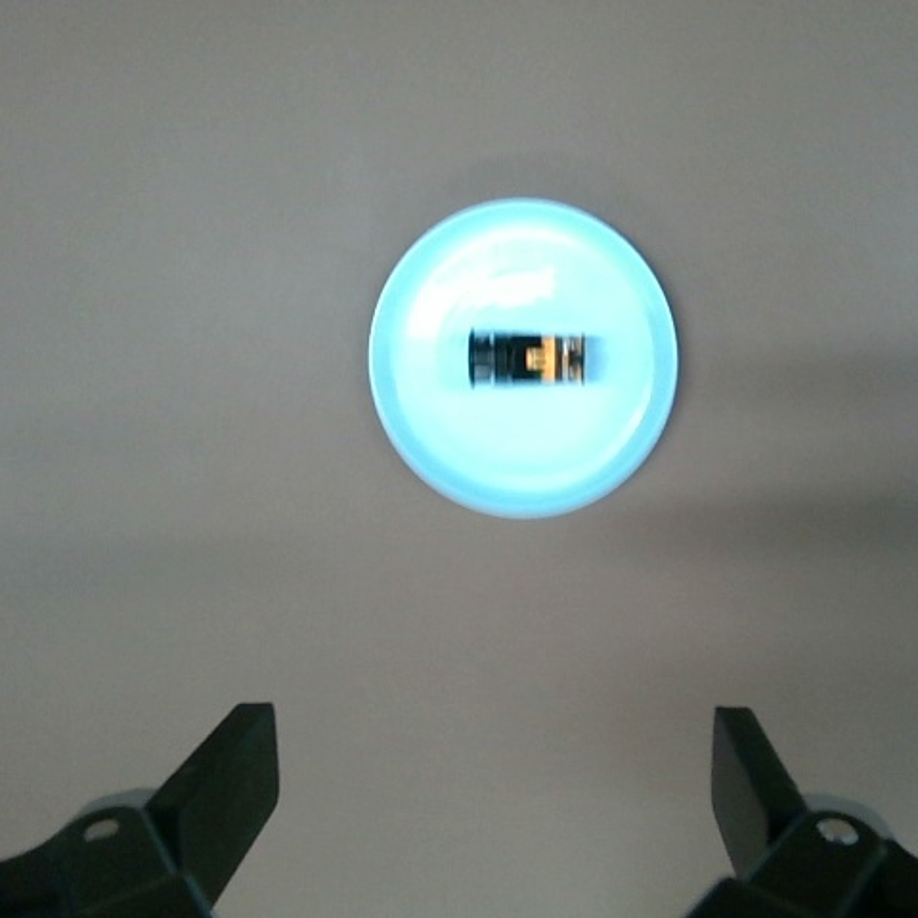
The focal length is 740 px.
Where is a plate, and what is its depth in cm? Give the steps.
Pixel: (498, 479)
Edges: (523, 199), (523, 517)
Apparent size = 517 - 199 = 318 px
True size ~ 18.9 cm
Distance from the camera = focal length * true size / apparent size = 740 * 18.9 / 318 = 44.0 cm
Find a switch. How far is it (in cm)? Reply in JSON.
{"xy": [524, 360], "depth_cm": 42.1}
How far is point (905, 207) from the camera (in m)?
0.418
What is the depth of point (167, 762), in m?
0.539
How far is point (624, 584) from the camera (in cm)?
47.7
